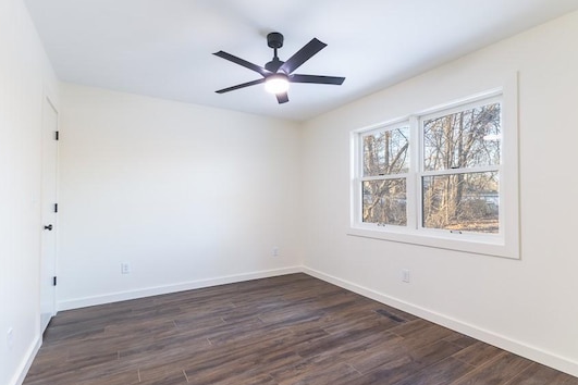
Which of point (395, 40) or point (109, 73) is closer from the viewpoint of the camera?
point (395, 40)

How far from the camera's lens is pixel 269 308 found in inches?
130

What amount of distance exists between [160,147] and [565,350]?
4284 mm

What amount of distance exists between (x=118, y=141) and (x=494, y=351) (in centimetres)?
425

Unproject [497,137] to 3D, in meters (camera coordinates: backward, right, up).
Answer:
(-2.66, 1.82, 0.48)

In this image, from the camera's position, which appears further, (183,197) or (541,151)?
(183,197)

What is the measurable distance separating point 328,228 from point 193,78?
265 cm

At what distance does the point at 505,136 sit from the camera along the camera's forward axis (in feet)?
8.14

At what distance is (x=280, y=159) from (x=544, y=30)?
10.8 feet

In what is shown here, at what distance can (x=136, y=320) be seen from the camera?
2973 millimetres

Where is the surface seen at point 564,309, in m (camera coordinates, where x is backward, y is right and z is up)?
(-2.14, 1.94, -0.83)

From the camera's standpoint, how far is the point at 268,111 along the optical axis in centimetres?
438

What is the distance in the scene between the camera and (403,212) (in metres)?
3.51

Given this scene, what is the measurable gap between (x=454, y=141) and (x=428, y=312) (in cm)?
171

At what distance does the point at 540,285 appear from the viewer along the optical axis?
89.0 inches

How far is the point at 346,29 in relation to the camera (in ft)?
7.64

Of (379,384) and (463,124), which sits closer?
(379,384)

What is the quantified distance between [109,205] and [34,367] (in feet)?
5.81

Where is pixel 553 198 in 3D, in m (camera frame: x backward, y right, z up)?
(-2.21, 1.91, -0.04)

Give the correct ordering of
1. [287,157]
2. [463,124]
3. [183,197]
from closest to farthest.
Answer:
[463,124]
[183,197]
[287,157]

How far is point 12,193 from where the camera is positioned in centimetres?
179

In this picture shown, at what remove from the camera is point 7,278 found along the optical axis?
1.72 metres

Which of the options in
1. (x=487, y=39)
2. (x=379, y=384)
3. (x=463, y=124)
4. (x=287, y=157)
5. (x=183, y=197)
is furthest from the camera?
(x=287, y=157)
